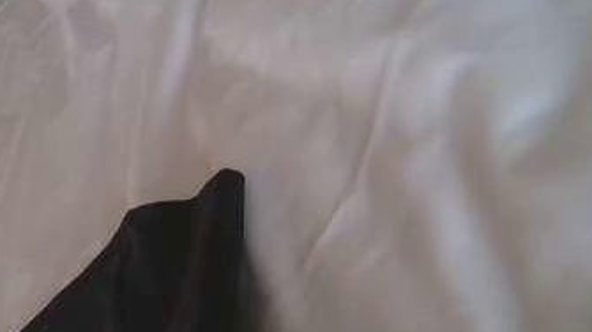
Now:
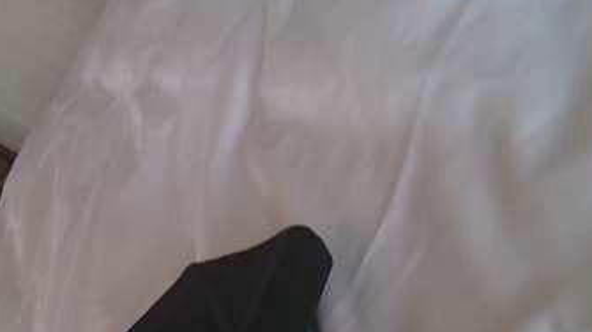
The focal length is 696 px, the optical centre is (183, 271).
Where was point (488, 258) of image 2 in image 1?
[455, 270]
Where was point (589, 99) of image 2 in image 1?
[586, 95]
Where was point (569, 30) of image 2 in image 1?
[569, 6]
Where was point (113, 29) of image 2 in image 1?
out of view
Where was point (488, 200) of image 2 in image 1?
[460, 200]
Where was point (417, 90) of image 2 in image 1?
[386, 56]
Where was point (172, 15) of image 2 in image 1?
out of view
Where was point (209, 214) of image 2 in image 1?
[146, 165]
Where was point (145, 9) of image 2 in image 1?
out of view
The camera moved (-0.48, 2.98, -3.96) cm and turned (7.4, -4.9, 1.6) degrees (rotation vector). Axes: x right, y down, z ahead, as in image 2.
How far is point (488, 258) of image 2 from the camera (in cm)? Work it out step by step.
Same point in image 1: (455, 270)
Lens distortion: small
Without the rotation = (455, 270) rotated by (-7.4, 4.9, -1.6) degrees = (530, 353)
Parallax in y = 353 - 258 = 95 px
Pixels from centre = 353 - 271 = 82 px
Depth = (focal length * move down - pixels from centre * move ahead) / parallax = (696 * 2.98 - 82 * (-3.96)) / 95 = (2074.08 - (-324.72)) / 95 = 2398.8 / 95 = 25.3 cm
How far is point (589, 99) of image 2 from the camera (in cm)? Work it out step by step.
Same point in image 1: (586, 95)
Lens distortion: small
Without the rotation = (586, 95) rotated by (-7.4, 4.9, -1.6) degrees = (654, 169)
Parallax in y = 169 - 99 = 70 px
Pixels from centre = 169 - 271 = -102 px
Depth = (focal length * move down - pixels from centre * move ahead) / parallax = (696 * 2.98 - (-102) * (-3.96)) / 70 = (2074.08 - 403.92) / 70 = 1670.16 / 70 = 23.9 cm
